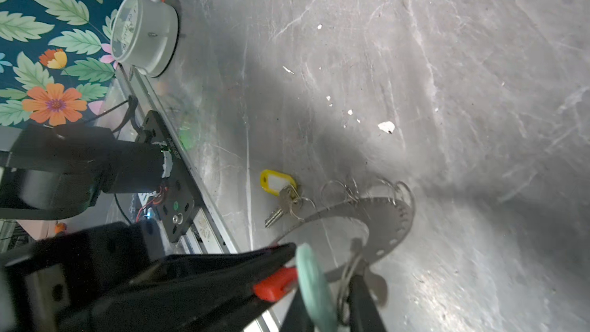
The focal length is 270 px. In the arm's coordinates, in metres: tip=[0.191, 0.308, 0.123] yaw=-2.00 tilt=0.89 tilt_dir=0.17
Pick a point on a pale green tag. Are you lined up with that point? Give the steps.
Pale green tag: pixel (316, 289)
Where the gripper would land if lowered vertically: (327, 287)
Gap right in the image ~ 0.008 m, after correcting for the viewing angle (in raw pixels, the point is left of the landing spot)
Gap up in the image ~ 0.005 m
Image right, in the arm's axes = (cos(yaw), sin(yaw)) = (cos(-2.00), sin(-2.00)) = (-0.416, -0.909)
Image up, in the arm's axes = (-sin(yaw), cos(yaw)) = (0.909, -0.416)
Move = gap right * image right + gap up * image up = 0.008 * (-0.416, -0.909) + 0.005 * (0.909, -0.416) = (0.001, -0.009) m
New position = tip + move = (0.191, 0.308) + (0.001, -0.009) = (0.192, 0.299) m
Distance to move = sqrt(0.001**2 + (-0.009)**2) = 0.009 m
Lined up (within 0.02 m)? 0.009 < 0.02, so yes
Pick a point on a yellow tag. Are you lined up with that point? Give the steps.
Yellow tag: pixel (277, 180)
Where the gripper would land if lowered vertically: (327, 287)
Gap right in the image ~ -0.131 m
Gap up in the image ~ 0.047 m
Image right, in the arm's axes = (cos(yaw), sin(yaw)) = (cos(-2.00), sin(-2.00)) = (-0.416, -0.909)
Image up, in the arm's axes = (-sin(yaw), cos(yaw)) = (0.909, -0.416)
Move = gap right * image right + gap up * image up = -0.131 * (-0.416, -0.909) + 0.047 * (0.909, -0.416) = (0.097, 0.100) m
New position = tip + move = (0.191, 0.308) + (0.097, 0.100) = (0.288, 0.408) m
Distance to move = sqrt(0.097**2 + 0.100**2) = 0.139 m
Lined up (within 0.02 m)? 0.139 >= 0.02, so no
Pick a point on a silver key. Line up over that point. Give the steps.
Silver key: pixel (285, 206)
Where the gripper would land if lowered vertically: (327, 287)
Gap right in the image ~ -0.123 m
Gap up in the image ~ 0.023 m
Image right, in the arm's axes = (cos(yaw), sin(yaw)) = (cos(-2.00), sin(-2.00)) = (-0.416, -0.909)
Image up, in the arm's axes = (-sin(yaw), cos(yaw)) = (0.909, -0.416)
Move = gap right * image right + gap up * image up = -0.123 * (-0.416, -0.909) + 0.023 * (0.909, -0.416) = (0.072, 0.102) m
New position = tip + move = (0.191, 0.308) + (0.072, 0.102) = (0.263, 0.410) m
Distance to move = sqrt(0.072**2 + 0.102**2) = 0.125 m
Lined up to begin with (within 0.02 m)? 0.125 >= 0.02, so no
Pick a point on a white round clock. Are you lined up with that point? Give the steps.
White round clock: pixel (142, 30)
Where the gripper would land if lowered vertically: (327, 287)
Gap right in the image ~ -0.363 m
Gap up in the image ~ 0.256 m
Image right, in the arm's axes = (cos(yaw), sin(yaw)) = (cos(-2.00), sin(-2.00)) = (-0.416, -0.909)
Image up, in the arm's axes = (-sin(yaw), cos(yaw)) = (0.909, -0.416)
Move = gap right * image right + gap up * image up = -0.363 * (-0.416, -0.909) + 0.256 * (0.909, -0.416) = (0.384, 0.223) m
New position = tip + move = (0.191, 0.308) + (0.384, 0.223) = (0.575, 0.531) m
Distance to move = sqrt(0.384**2 + 0.223**2) = 0.444 m
Lined up (within 0.02 m)? 0.444 >= 0.02, so no
